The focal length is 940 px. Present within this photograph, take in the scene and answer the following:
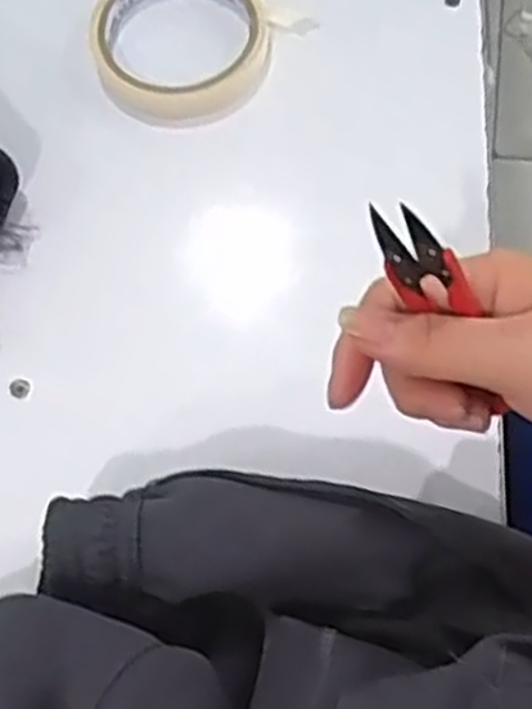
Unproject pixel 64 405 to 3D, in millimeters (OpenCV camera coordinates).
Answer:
(-90, 23, 427)

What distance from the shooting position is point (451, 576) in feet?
1.124

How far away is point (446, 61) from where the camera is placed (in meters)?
0.498

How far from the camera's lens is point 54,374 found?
1.424ft

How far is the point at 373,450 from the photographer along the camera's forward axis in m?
0.400

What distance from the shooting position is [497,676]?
10.71 inches

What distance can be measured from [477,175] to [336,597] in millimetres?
223

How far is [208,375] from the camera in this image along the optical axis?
0.426m

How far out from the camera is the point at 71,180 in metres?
0.476

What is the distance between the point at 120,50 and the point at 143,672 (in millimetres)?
335

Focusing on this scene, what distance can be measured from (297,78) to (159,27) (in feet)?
0.257

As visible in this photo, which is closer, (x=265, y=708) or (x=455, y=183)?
(x=265, y=708)

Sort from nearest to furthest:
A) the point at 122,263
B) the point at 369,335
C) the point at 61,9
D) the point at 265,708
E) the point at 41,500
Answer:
the point at 369,335 < the point at 265,708 < the point at 41,500 < the point at 122,263 < the point at 61,9

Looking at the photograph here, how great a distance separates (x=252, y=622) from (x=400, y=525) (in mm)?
68

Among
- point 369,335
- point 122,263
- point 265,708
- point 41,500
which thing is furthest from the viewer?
point 122,263

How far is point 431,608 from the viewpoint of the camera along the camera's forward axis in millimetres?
345

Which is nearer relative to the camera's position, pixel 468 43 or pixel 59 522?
pixel 59 522

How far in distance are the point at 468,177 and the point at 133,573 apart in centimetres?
25.4

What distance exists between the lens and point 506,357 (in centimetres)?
28.6

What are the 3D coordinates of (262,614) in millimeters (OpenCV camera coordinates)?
(-1, 101, 357)

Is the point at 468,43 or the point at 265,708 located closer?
the point at 265,708

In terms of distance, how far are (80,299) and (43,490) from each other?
92mm

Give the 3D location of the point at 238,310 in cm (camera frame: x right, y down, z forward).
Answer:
(-1.3, -2.0, 44.5)
